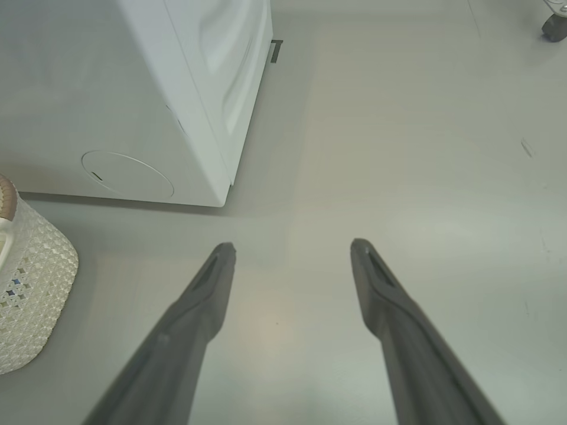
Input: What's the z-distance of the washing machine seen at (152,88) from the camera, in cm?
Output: It's 23.6 centimeters away.
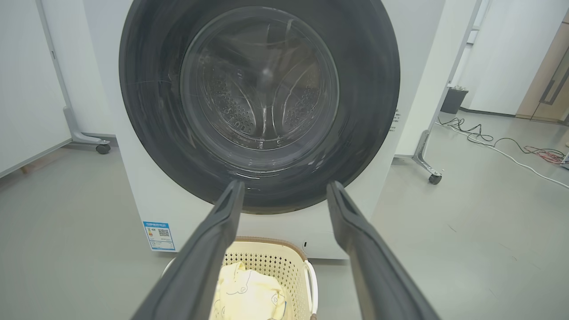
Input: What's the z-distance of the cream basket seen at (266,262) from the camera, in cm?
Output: It's 53.8 centimeters away.
